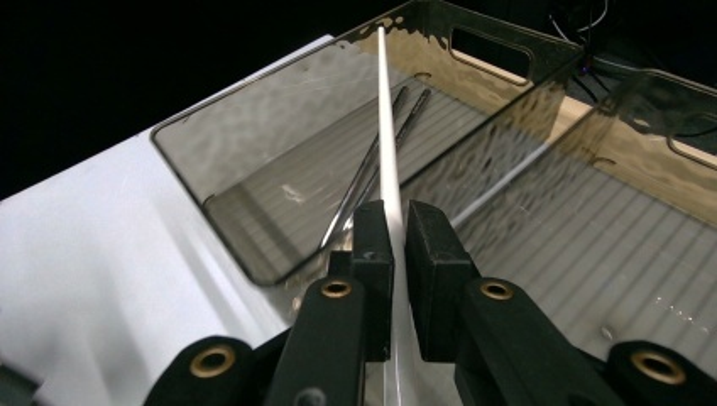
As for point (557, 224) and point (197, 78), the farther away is point (197, 78).
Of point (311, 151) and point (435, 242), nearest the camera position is point (435, 242).
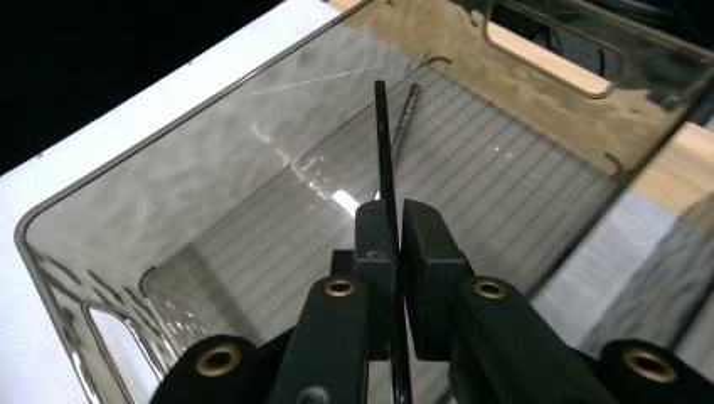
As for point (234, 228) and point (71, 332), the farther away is point (234, 228).
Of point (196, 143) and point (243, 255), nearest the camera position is point (196, 143).
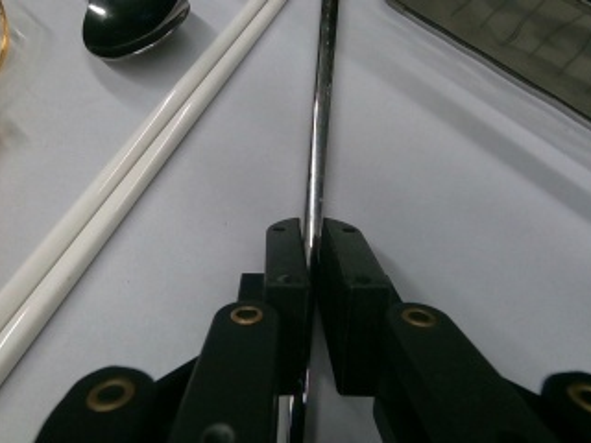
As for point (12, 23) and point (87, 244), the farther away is point (12, 23).
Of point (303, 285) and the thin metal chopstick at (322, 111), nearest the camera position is point (303, 285).
